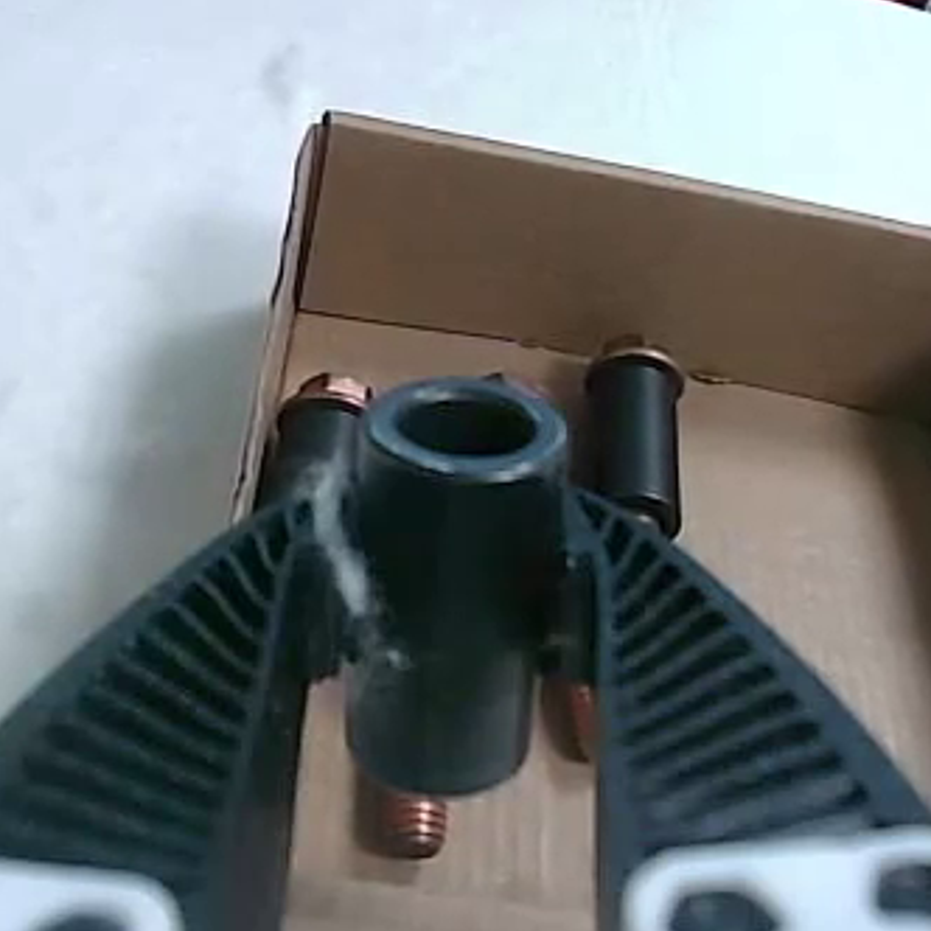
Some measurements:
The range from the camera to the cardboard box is eleven inches.
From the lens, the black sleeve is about five inches away.
